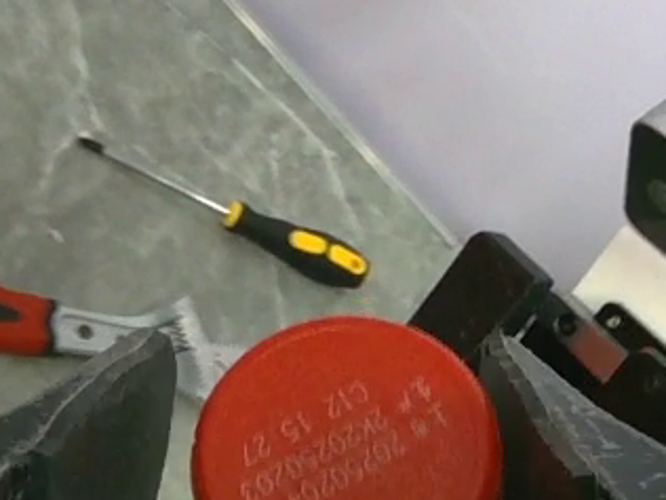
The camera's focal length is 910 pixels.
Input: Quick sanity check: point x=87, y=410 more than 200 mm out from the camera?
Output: nope
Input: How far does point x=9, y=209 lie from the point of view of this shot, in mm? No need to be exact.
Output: That's 496 mm.
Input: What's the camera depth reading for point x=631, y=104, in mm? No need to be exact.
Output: I'd estimate 645 mm.
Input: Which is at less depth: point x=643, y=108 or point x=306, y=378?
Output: Should be point x=306, y=378.
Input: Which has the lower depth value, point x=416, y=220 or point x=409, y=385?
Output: Point x=409, y=385, I think.
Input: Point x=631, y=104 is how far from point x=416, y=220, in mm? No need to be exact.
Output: 180 mm
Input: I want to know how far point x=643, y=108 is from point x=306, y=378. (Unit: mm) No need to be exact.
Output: Around 579 mm.
